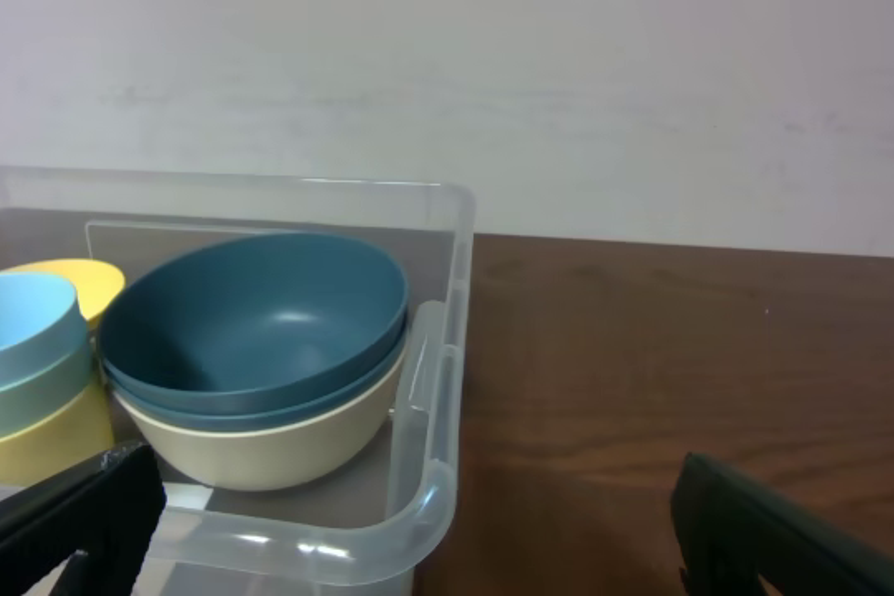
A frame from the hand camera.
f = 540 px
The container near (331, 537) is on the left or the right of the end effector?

left

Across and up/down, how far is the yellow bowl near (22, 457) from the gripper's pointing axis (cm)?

left: 16.3, down: 8.4

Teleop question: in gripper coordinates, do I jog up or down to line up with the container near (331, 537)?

down

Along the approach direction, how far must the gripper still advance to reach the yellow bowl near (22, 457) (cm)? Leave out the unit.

10.2

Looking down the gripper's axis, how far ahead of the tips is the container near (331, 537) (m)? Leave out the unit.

0.020

